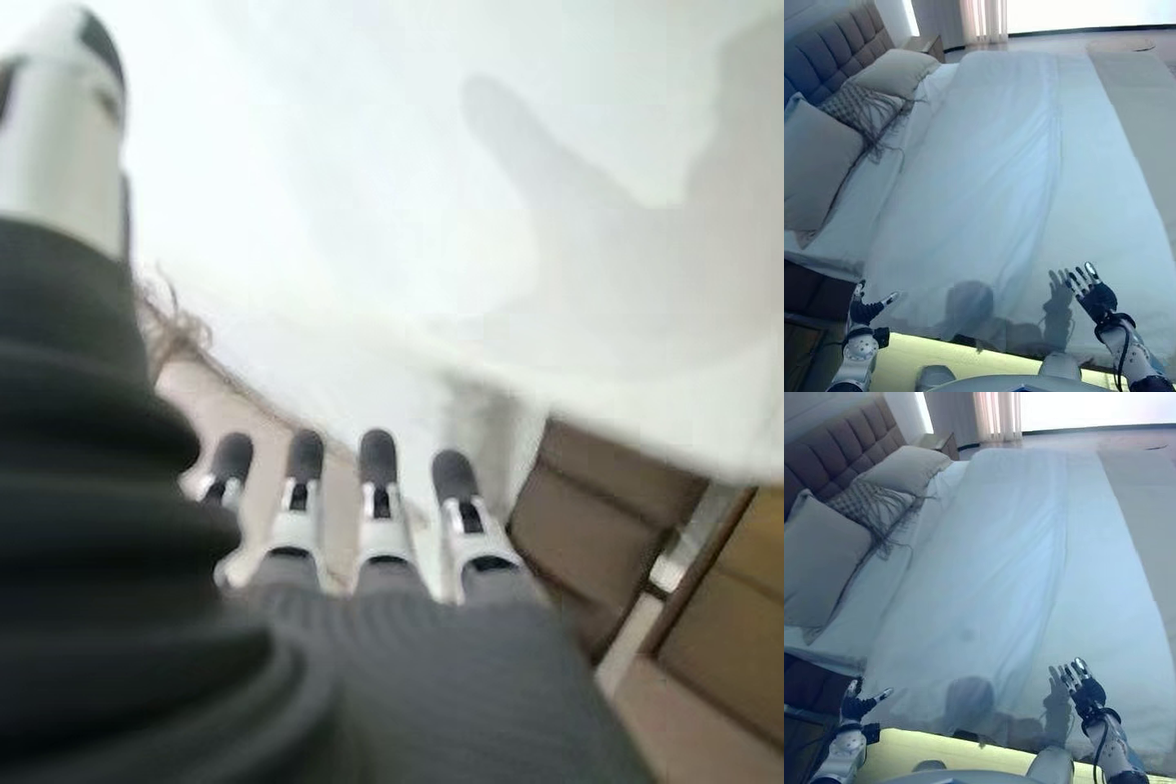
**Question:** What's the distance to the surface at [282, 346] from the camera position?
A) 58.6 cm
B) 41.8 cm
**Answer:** A) 58.6 cm

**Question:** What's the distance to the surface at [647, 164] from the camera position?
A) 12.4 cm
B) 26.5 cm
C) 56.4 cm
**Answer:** B) 26.5 cm

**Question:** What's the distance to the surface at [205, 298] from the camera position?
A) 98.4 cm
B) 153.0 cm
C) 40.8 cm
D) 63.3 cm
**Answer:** D) 63.3 cm

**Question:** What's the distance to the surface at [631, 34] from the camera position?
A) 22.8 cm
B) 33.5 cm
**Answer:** A) 22.8 cm

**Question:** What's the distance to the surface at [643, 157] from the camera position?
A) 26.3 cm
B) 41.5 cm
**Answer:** A) 26.3 cm

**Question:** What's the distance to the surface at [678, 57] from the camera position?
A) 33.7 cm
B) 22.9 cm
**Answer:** B) 22.9 cm

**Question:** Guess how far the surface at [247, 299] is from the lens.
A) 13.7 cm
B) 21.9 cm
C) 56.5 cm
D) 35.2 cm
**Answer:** C) 56.5 cm

